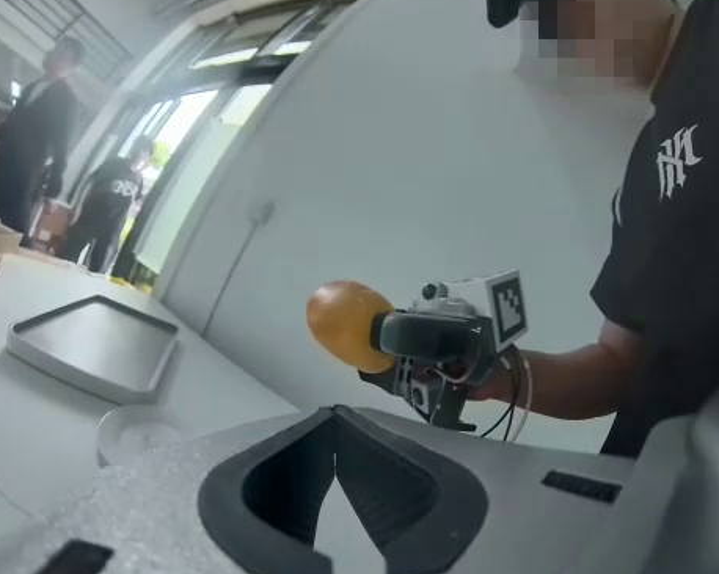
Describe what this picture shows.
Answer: A person in a black T-shirt works a hand-held gripper beside a white wall, with a table on the left and two people standing near a doorway in the background.
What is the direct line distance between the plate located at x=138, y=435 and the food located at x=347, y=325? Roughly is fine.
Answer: around 32 centimeters
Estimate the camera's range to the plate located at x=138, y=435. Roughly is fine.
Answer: around 20 centimeters
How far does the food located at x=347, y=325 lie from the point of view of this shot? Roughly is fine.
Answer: around 17 centimeters
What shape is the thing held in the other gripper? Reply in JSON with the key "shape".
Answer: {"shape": "oval"}
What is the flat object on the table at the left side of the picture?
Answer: It is a shallow grey tray.
